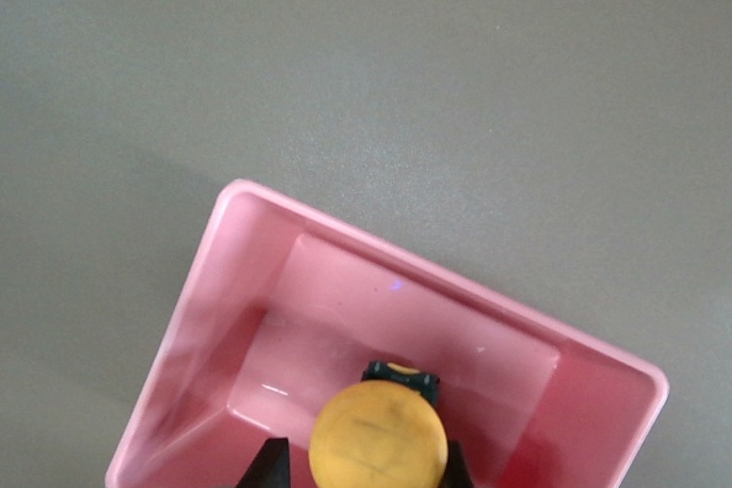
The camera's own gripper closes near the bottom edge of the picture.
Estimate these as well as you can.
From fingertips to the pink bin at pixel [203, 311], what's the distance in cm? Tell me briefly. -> Something like 7.6 cm.
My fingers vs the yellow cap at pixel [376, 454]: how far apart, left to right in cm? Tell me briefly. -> 0.4 cm to the right, roughly.
